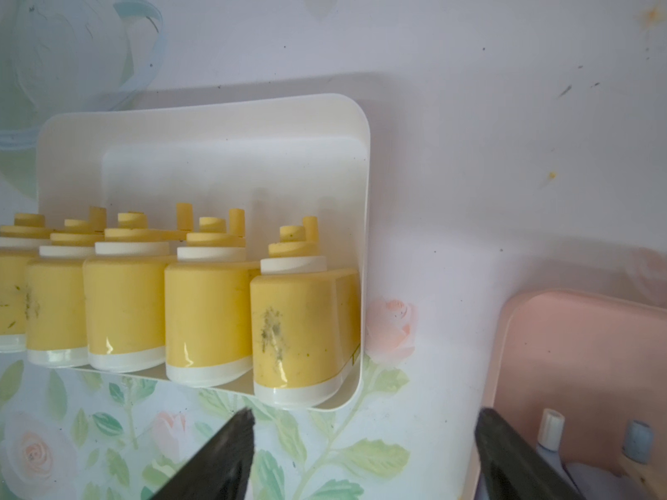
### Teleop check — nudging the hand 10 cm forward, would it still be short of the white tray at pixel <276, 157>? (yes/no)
Yes.

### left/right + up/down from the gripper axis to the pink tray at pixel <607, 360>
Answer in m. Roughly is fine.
Right by 0.15 m, then down by 0.05 m.

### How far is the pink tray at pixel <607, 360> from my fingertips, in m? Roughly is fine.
0.18 m.

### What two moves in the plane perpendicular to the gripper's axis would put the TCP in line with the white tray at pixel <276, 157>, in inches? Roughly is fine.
Left by 3 in, then up by 2 in.

